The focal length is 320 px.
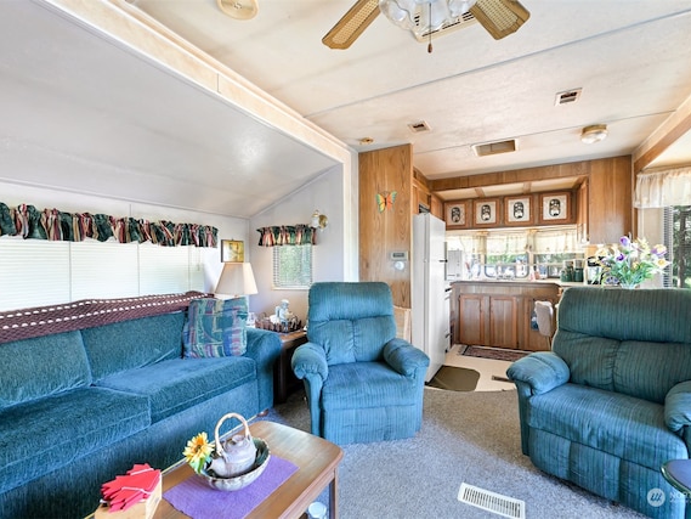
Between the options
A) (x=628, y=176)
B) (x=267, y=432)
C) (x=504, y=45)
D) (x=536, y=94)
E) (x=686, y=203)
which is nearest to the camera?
(x=267, y=432)

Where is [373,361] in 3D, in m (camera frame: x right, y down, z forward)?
(0.23, 0.81, 2.56)

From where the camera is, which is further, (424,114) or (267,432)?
(424,114)

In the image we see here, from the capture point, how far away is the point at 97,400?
1.70 meters

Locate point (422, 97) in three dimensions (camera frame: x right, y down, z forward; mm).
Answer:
(605, -1275, 2525)

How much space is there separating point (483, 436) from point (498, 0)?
2475 millimetres

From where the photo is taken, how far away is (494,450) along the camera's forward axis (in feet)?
6.76

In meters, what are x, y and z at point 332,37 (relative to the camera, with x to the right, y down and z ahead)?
(-0.06, -1.03, 1.49)

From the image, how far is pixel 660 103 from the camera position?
8.53ft

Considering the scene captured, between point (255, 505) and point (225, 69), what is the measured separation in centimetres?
241

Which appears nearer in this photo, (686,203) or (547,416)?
(547,416)

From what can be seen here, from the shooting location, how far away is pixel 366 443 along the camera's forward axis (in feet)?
7.05

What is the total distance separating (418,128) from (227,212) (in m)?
2.37

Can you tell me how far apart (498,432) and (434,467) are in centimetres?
69

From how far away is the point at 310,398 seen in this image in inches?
82.9

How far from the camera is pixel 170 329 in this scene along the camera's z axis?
252 centimetres

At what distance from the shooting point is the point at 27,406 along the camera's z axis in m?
1.64

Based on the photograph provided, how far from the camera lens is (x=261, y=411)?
8.35 ft

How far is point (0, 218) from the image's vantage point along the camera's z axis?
7.22 feet

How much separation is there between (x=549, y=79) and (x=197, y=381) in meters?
3.16

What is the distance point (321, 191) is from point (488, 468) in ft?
9.58

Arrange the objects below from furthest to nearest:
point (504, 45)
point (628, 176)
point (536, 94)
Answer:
point (628, 176)
point (536, 94)
point (504, 45)
